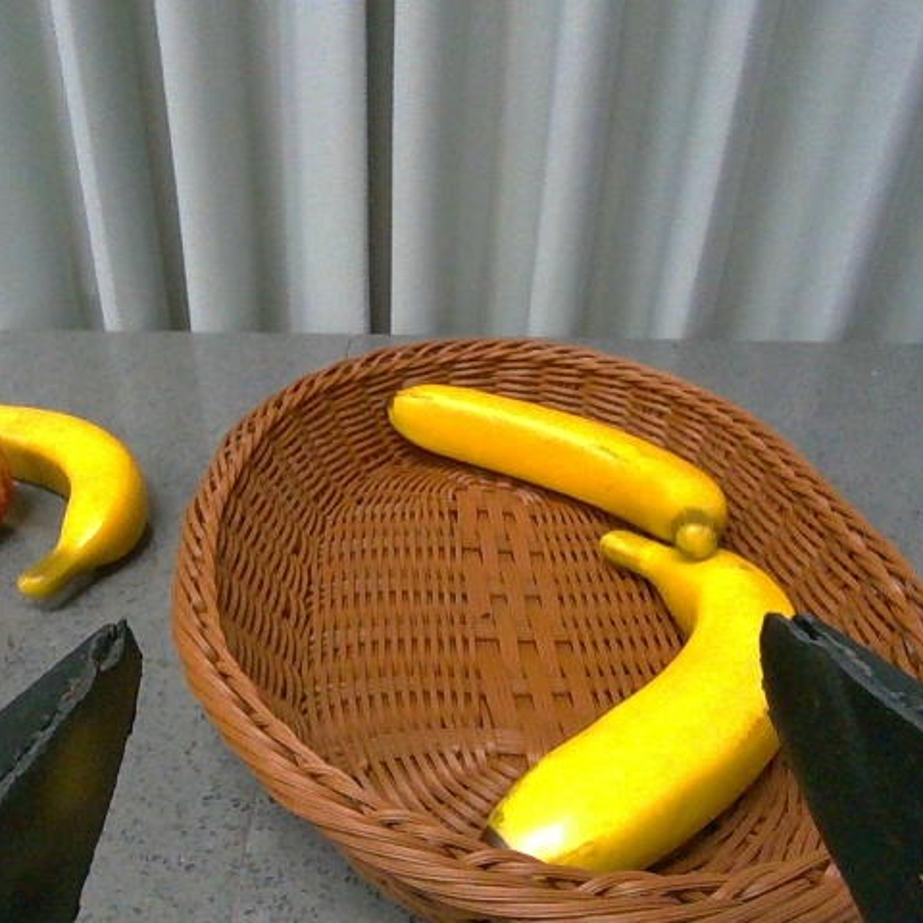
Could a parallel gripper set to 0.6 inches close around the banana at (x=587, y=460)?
no
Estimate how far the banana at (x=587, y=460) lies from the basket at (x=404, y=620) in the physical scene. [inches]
4.9 inches
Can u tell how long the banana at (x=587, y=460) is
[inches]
6.9 inches
